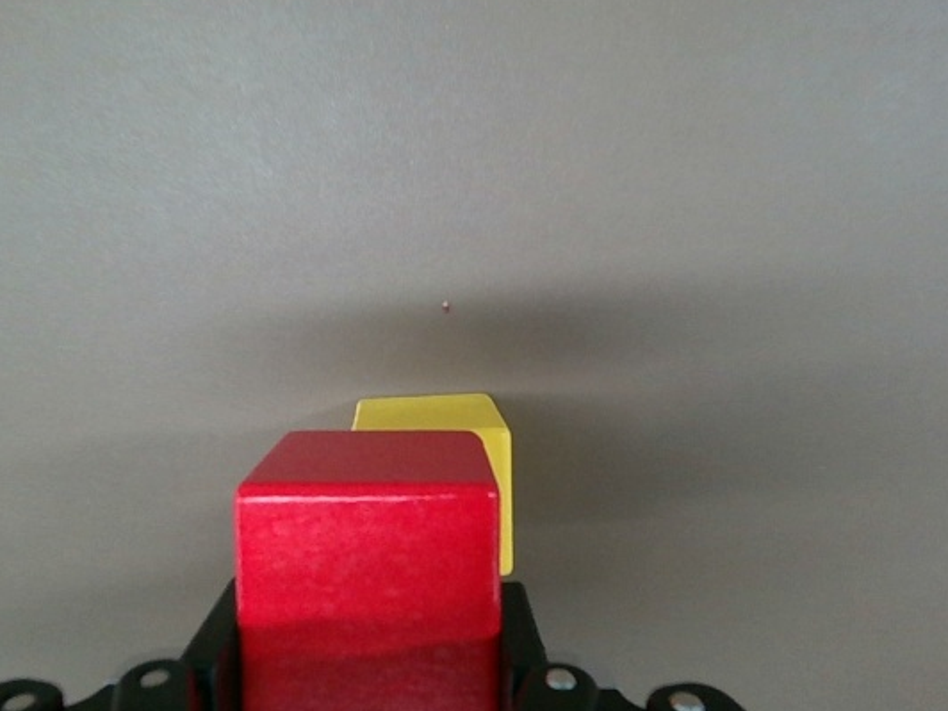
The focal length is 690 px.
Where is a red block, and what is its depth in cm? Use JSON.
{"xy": [367, 542], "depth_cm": 12.9}
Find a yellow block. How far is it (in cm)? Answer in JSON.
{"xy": [474, 414], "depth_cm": 23.4}
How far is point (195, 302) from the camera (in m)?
0.249
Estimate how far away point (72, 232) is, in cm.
24.2
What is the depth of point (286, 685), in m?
0.132
